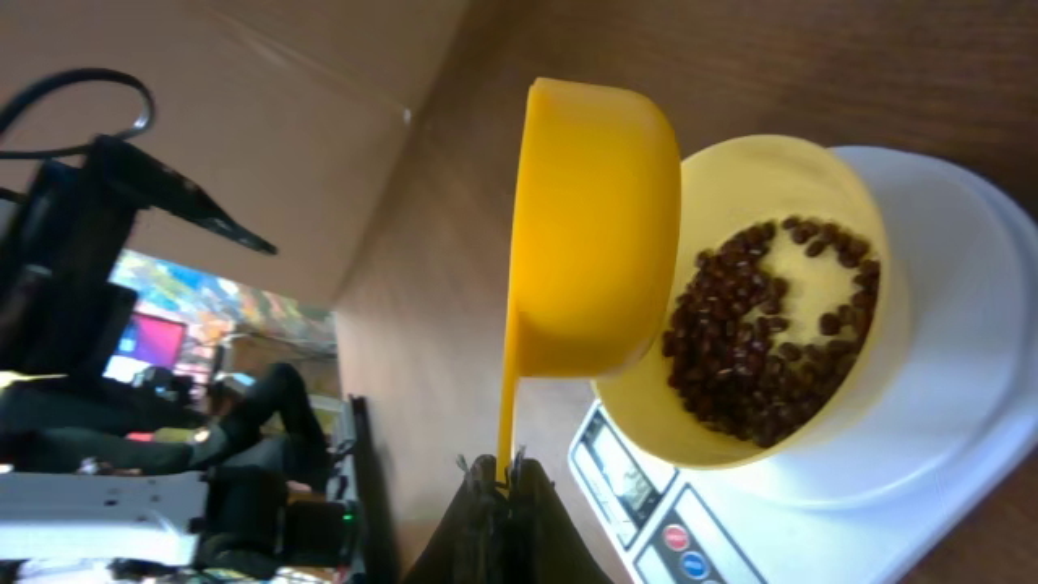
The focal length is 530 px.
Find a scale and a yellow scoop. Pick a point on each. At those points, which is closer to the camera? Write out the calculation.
Scale: pixel (831, 513), depth ≈ 18.5 cm
Yellow scoop: pixel (596, 219), depth ≈ 9.6 cm
Comparison: 9.6 < 18.5
Closer to the camera: yellow scoop
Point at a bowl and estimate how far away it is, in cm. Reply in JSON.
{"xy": [758, 179], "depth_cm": 20.2}
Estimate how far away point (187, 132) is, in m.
0.796
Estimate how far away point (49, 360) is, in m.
0.257
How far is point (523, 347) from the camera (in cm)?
9.9
